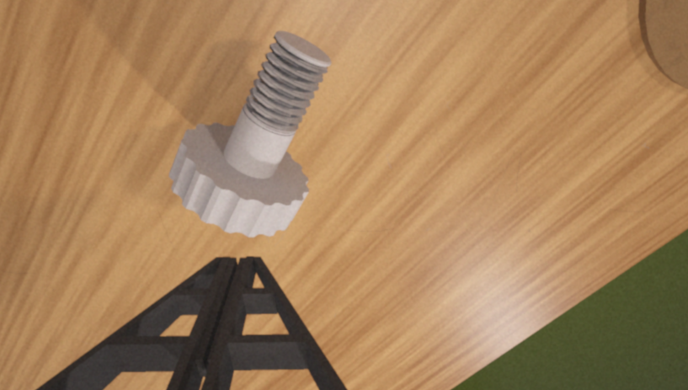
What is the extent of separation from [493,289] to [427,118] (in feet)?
0.334

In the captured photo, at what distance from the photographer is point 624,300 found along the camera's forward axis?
3.983 feet

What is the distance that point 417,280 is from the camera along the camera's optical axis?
0.209 meters

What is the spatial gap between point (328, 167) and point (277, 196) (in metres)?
0.042

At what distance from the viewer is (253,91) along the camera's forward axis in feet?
0.438

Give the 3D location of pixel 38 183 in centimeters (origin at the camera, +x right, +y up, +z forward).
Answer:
(-13.5, 0.5, 18.3)

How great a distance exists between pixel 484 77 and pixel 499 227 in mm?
72

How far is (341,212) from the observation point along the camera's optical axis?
0.189 m

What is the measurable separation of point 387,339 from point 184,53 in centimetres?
17.7

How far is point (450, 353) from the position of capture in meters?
0.238

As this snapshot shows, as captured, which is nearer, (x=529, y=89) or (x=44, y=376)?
(x=529, y=89)

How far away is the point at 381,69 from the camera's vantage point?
156 millimetres

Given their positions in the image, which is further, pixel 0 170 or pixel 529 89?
pixel 0 170

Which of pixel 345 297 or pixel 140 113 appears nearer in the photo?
pixel 140 113

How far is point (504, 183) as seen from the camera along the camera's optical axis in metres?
0.180

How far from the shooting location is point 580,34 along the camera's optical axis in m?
0.149

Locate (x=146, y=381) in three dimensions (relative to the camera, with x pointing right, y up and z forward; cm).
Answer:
(-12.2, -11.6, 25.5)
